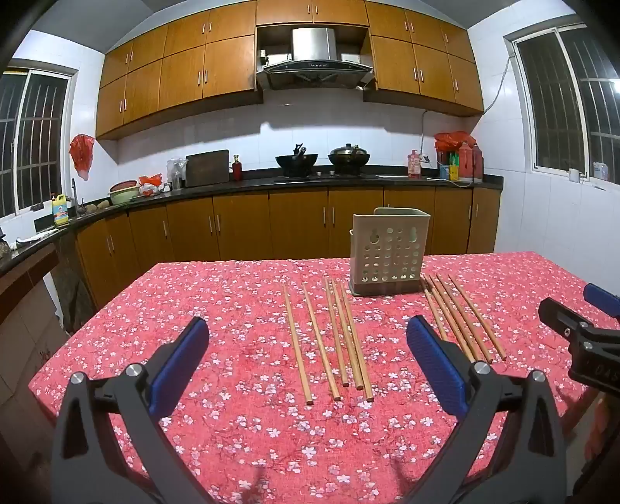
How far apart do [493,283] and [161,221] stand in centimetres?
183.7

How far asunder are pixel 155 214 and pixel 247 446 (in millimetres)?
1728

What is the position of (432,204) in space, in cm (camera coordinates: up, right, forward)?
(35.5, 89.6, 153.9)

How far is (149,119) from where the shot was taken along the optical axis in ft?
4.84

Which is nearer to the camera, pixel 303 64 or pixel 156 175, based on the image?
pixel 303 64

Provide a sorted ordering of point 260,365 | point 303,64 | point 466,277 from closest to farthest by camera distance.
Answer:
point 260,365 < point 466,277 < point 303,64

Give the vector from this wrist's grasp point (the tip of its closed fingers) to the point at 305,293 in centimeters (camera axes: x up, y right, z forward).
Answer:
(-3.7, -0.5, 28.5)

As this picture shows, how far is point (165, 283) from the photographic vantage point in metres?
0.46

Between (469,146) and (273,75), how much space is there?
175.1 centimetres

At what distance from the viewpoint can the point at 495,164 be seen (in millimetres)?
1526

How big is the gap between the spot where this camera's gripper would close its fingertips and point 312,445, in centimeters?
13.7

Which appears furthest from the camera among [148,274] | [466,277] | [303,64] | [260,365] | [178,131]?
[178,131]

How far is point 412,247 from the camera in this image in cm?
37.8

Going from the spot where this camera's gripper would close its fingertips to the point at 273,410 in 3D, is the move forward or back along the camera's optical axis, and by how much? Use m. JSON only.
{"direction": "forward", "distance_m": 0.067}

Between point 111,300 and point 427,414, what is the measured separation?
5.948 ft

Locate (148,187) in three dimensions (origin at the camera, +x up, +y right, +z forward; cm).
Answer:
(59.4, -145.8, 175.8)

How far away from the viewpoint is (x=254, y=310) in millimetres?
375

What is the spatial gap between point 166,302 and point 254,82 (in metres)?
1.66

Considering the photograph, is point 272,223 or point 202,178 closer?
point 272,223

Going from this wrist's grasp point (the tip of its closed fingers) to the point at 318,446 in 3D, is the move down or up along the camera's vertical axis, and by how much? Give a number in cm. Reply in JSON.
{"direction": "down", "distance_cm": 13.5}

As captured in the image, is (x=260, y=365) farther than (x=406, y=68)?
No

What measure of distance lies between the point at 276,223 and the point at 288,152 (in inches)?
30.05

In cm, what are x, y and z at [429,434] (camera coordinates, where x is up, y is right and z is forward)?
(-16.8, 11.2, 15.1)

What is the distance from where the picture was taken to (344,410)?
19.5 cm

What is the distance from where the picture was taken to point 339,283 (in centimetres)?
45.7

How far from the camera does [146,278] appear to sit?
0.48m

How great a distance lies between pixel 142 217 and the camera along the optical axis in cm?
144.6
